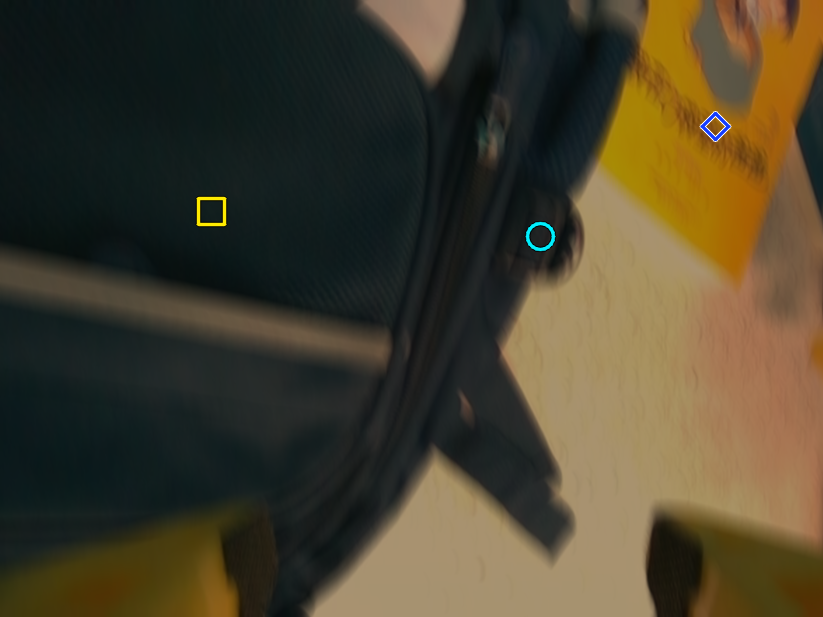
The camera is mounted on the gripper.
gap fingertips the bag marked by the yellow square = 10.0cm
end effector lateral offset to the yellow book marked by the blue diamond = right by 14.1cm
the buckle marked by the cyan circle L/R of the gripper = right
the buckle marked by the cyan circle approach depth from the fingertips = 14.2cm
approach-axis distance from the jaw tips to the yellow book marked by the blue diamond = 25.2cm
